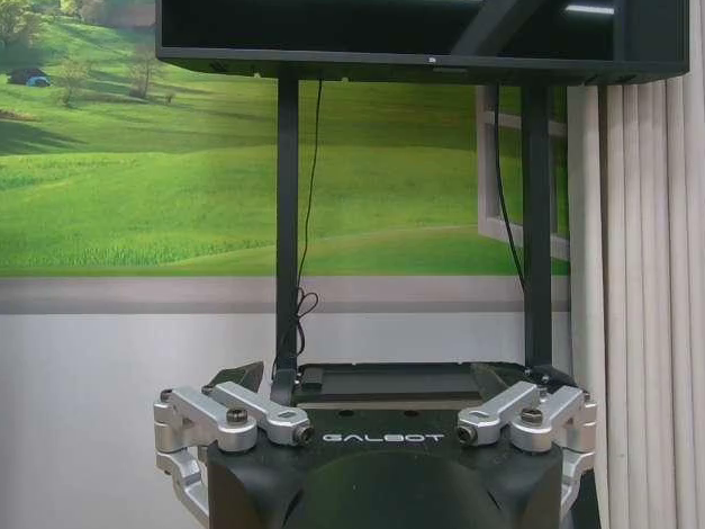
Q1. What's the z-distance of the black stand seen at (286, 222) from the camera?
[A] 1.651 m
[B] 0.481 m
[C] 0.891 m
A1. C

Q2. Depth of pixel (26, 511) from the viewer?
[A] 0.985 m
[B] 1.771 m
[C] 0.548 m
A2. A

Q3. the depth at pixel (600, 286)?
[A] 0.921 m
[B] 0.340 m
[C] 0.560 m
[D] 0.207 m
A3. A

Q4. What's the depth of pixel (599, 482) in this frame?
[A] 1.855 m
[B] 1.284 m
[C] 0.889 m
[D] 0.616 m
A4. C

Q5. Find the distance between pixel (407, 107) and the camera.
[A] 1.054 m
[B] 0.538 m
A5. A

